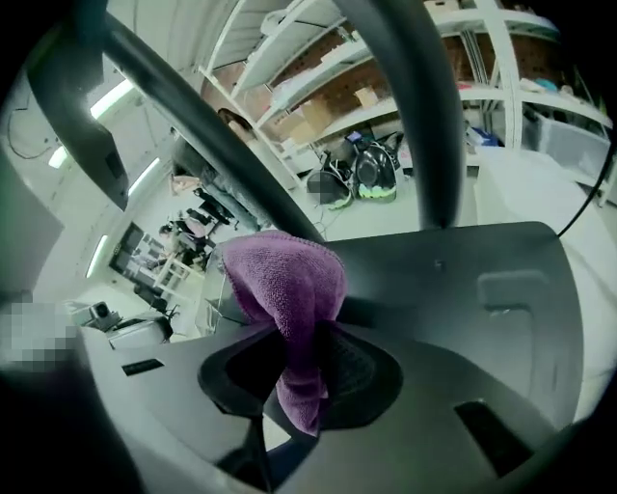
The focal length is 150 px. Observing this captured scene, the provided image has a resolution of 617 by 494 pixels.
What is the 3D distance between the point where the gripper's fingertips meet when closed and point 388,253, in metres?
0.11

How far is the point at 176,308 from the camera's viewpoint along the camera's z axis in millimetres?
2570

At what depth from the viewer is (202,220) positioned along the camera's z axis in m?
4.08

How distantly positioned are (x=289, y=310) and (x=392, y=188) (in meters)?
1.09

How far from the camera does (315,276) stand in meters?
0.10

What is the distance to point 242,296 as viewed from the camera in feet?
0.33

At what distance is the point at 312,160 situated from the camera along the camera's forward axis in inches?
78.70

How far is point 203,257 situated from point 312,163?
2.59 meters

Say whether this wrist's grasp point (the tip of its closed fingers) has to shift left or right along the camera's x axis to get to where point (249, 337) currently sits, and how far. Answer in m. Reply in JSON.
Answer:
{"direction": "left", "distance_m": 0.023}

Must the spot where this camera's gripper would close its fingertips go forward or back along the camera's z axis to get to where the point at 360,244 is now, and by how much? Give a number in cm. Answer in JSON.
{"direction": "forward", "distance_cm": 6.2}

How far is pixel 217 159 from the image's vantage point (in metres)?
0.14

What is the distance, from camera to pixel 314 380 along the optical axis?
0.09 m

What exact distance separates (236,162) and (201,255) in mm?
3067

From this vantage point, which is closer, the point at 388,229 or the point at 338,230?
the point at 388,229

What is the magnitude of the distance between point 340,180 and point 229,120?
1688 millimetres

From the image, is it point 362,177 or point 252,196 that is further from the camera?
point 362,177

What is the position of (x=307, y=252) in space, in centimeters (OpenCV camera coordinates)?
(0.1, 0.3, 9.6)

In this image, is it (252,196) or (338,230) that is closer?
(252,196)

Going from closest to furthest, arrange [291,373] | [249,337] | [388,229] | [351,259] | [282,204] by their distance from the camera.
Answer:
[249,337] < [291,373] < [351,259] < [282,204] < [388,229]

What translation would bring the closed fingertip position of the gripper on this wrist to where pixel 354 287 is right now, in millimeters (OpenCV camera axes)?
(57, -13, 36)

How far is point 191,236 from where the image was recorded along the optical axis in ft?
7.32

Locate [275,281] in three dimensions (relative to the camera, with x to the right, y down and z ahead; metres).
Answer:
(-0.018, 0.020, 0.086)

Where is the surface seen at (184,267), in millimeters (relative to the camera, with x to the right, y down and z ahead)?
(-2024, 328, 2038)

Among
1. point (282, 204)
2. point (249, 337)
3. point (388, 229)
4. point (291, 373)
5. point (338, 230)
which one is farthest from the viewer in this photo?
point (338, 230)

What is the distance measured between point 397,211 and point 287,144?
1243 millimetres

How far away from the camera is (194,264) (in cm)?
242.4

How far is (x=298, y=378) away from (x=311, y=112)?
4.471 feet
